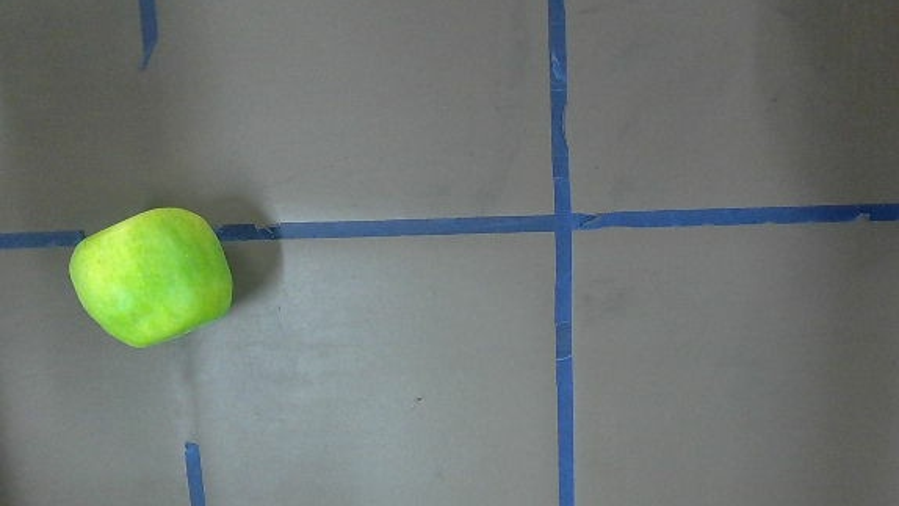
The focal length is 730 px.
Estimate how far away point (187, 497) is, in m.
0.488
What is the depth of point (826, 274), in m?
0.438
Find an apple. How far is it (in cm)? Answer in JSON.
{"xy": [151, 278], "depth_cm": 39.0}
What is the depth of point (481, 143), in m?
0.434
